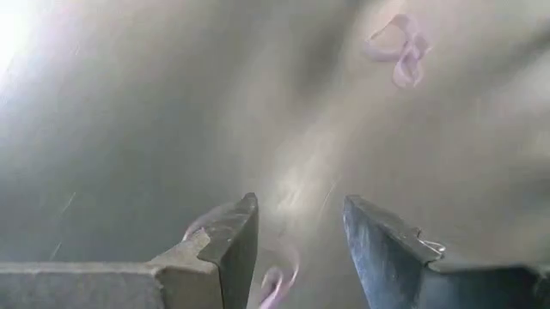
The z-distance from the camera to the spot at pixel (222, 257) is 60 mm.
The distance of the spot at pixel (14, 66) from the spot at pixel (404, 252) is about 323 mm.
From the camera's viewpoint, the farther of the spot at pixel (404, 252) and the spot at pixel (467, 178) is the spot at pixel (467, 178).
Along the camera's viewing axis, the spot at pixel (162, 33) is 264 mm out.
